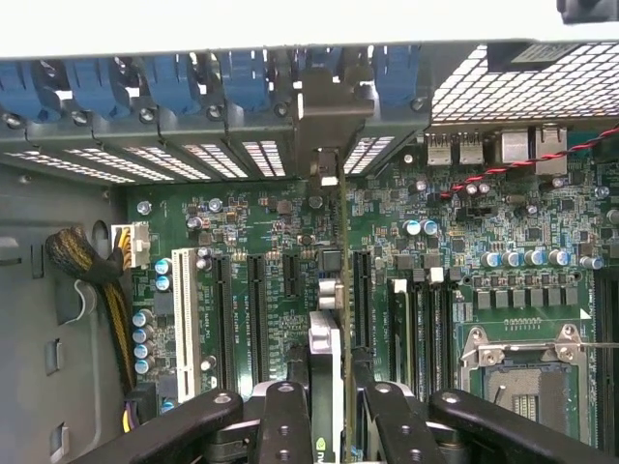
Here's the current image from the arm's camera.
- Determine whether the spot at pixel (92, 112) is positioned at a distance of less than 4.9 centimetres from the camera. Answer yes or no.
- No
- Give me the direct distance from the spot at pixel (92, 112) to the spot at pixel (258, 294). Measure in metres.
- 0.133 metres
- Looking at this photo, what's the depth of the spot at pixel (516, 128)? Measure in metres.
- 0.196 metres
